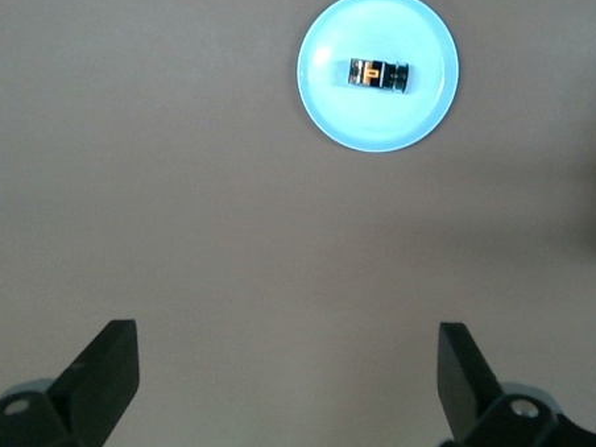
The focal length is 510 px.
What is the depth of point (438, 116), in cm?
59.5
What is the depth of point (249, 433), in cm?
68.3
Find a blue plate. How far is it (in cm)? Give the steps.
Pixel: (379, 25)
Opposite edges: (320, 128), (435, 13)
Size in pixels = √((435 − 320)² + (128 − 13)²) = 163 px
Real size ≈ 18.6 cm
Depth = focal length × real size / size in pixels = 510 × 18.6 / 163 = 58.2 cm
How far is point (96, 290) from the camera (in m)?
0.68
